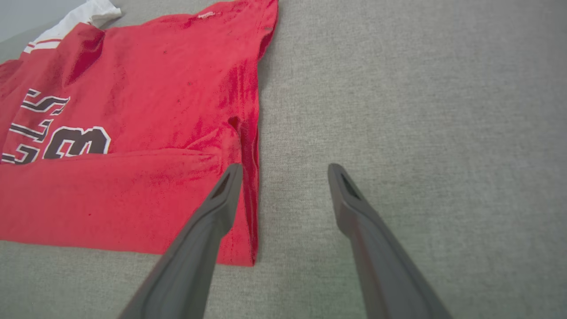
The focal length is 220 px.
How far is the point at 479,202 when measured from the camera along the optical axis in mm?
125

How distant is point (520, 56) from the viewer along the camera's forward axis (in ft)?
0.50

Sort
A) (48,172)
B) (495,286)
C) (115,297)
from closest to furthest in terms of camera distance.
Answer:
(495,286)
(115,297)
(48,172)

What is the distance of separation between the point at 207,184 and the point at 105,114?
0.14 meters

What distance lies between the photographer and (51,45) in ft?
0.86

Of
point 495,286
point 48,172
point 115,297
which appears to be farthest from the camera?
point 48,172

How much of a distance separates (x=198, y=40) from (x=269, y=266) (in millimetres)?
222

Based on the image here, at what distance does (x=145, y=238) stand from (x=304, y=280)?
0.385 feet

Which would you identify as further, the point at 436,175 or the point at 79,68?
the point at 79,68

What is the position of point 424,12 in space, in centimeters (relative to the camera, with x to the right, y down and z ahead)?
(12.3, -12.5, 18.3)

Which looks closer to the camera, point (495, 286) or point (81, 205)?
point (495, 286)

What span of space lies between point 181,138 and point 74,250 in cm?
12.8

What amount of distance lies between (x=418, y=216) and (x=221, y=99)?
0.16m

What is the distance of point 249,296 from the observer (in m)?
0.13

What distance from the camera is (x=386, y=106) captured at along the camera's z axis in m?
0.15

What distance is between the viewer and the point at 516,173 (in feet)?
0.41

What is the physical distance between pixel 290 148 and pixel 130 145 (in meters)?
0.14

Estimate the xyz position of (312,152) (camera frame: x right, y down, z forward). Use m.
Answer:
(0.021, -0.003, 0.153)

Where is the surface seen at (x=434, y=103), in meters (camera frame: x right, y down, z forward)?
(0.108, -0.037, 0.150)

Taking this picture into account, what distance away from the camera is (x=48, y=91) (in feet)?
0.75

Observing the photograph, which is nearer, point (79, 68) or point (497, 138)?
point (497, 138)

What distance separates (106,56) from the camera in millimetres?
240

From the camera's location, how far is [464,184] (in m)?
0.13
